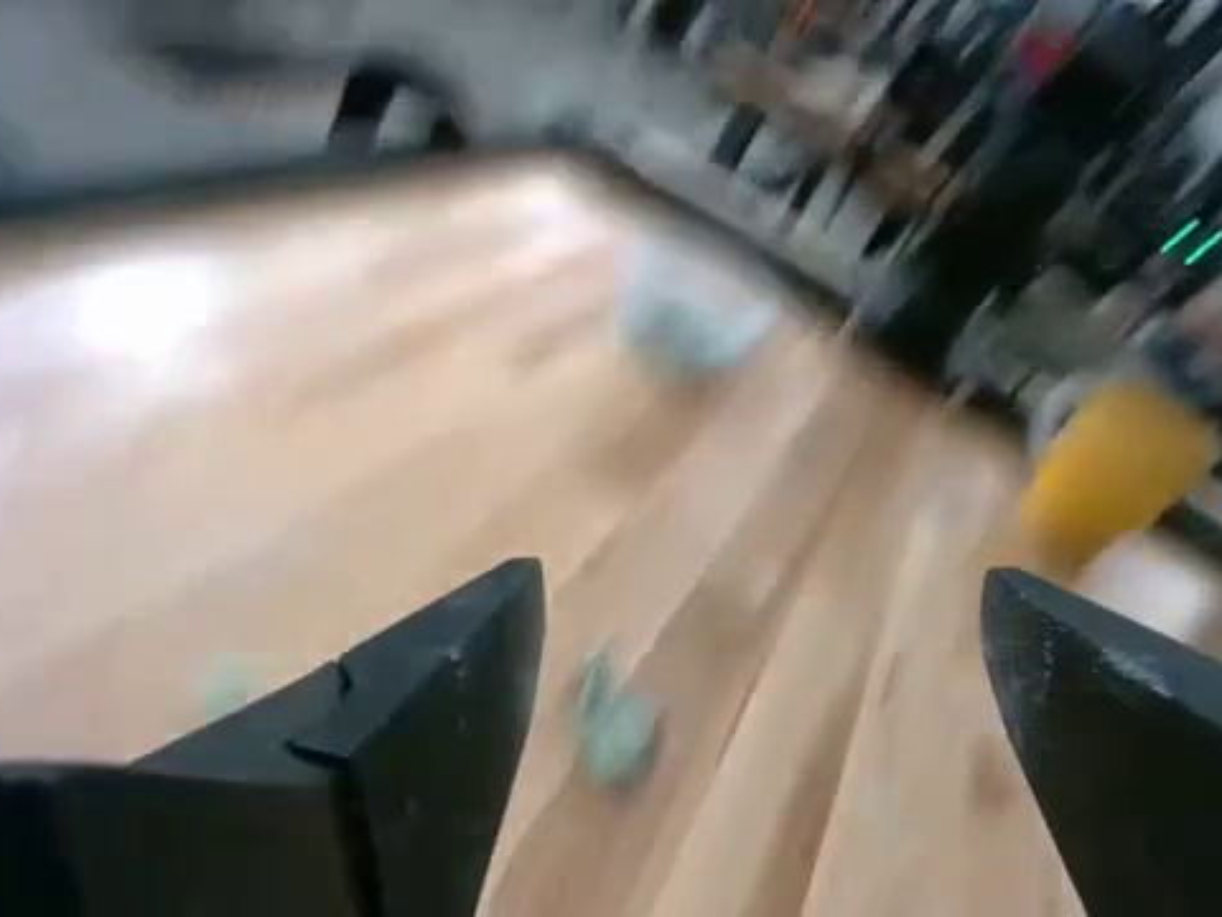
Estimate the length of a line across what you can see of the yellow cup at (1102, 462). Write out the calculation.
Physical span ≈ 8.4 cm
Edge pixels: (1067, 423), (1154, 520)
Span in pixels = sqrt((1154 - 1067)^2 + (520 - 423)^2) = 130 px
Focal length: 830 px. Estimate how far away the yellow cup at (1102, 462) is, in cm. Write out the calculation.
Distance = focal length * physical span / span in pixels = 830 * 8.4 / 130 = 53.6 cm
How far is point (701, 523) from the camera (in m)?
0.40
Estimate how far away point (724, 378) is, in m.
0.54
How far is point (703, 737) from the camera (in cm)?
30.2
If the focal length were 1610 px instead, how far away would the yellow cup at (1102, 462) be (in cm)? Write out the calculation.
Distance = focal length * physical span / span in pixels = 1610 * 8.4 / 130 = 104.0 cm
